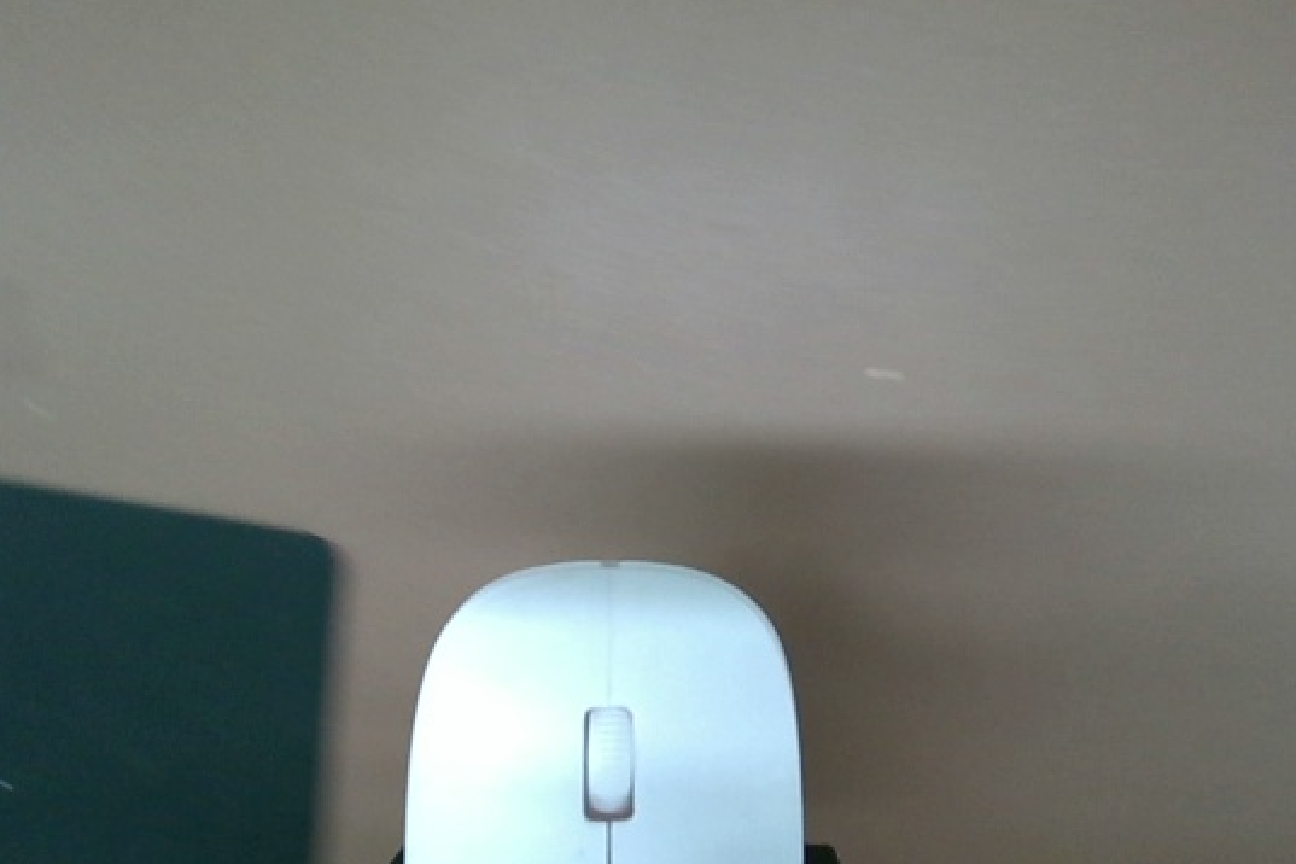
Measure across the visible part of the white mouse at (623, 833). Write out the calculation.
Real size ~ 5.9 cm
Edge pixels: (406, 833), (802, 833)
Apparent size = 802 - 406 = 396 px
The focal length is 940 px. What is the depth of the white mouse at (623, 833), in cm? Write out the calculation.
Distance = focal length * real size / apparent size = 940 * 5.9 / 396 = 14.0 cm
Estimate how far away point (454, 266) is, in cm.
26.8
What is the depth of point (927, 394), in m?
0.263
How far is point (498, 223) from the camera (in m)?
0.264
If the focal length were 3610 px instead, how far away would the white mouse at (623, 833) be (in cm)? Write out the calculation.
Distance = focal length * real size / apparent size = 3610 * 5.9 / 396 = 53.8 cm
